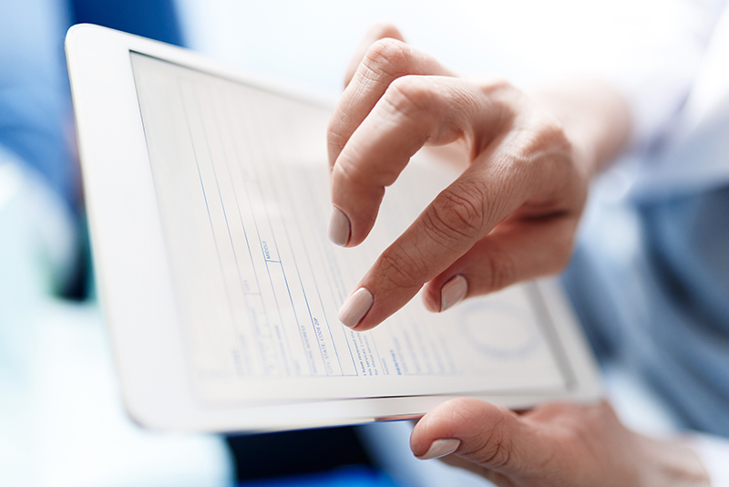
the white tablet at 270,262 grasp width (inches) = 4.7
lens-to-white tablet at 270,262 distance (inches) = 6.9
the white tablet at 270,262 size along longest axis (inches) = 7.5
